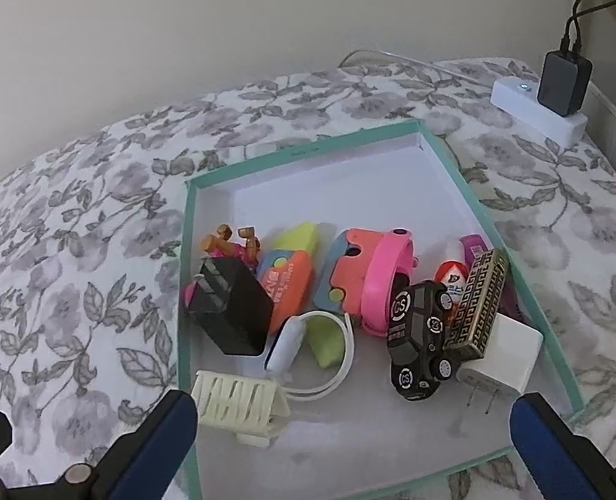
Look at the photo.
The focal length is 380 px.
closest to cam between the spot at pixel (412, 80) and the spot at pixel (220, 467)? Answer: the spot at pixel (220, 467)
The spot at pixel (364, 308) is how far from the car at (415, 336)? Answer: about 3.7 cm
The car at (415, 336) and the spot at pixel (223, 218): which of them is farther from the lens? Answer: the spot at pixel (223, 218)
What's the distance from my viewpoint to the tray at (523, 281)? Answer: about 21.5 cm
